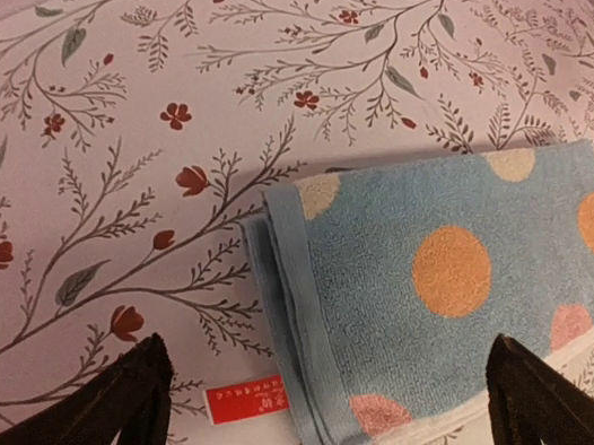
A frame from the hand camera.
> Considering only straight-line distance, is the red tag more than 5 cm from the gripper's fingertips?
Yep.
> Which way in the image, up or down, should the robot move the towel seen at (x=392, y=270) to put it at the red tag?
down
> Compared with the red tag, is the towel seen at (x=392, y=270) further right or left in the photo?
right
